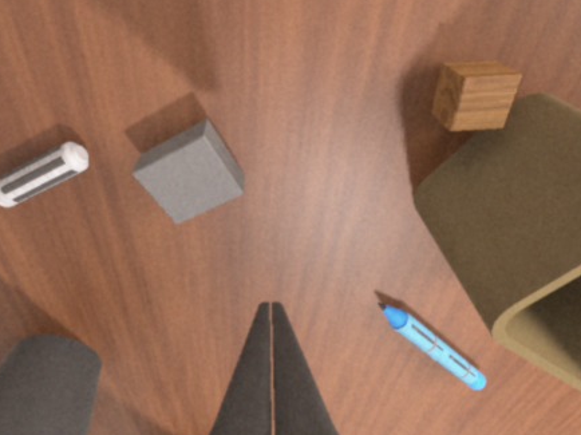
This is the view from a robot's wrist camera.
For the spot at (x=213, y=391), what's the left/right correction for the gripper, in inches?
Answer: Left: 1.8 inches.
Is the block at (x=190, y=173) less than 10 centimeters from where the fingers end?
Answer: Yes.
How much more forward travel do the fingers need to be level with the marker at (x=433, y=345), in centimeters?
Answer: 6.4 centimeters.
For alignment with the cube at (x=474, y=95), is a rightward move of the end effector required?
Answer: Yes.
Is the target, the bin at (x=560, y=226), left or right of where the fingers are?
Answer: Right.
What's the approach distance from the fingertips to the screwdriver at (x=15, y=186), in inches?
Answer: 2.2 inches.
